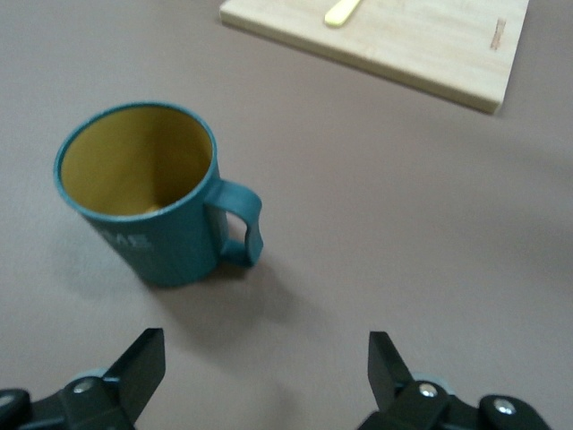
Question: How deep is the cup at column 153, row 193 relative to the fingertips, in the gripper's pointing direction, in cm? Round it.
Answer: Close to 11 centimetres.

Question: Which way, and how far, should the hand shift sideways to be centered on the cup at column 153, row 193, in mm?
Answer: About 94 millimetres left.

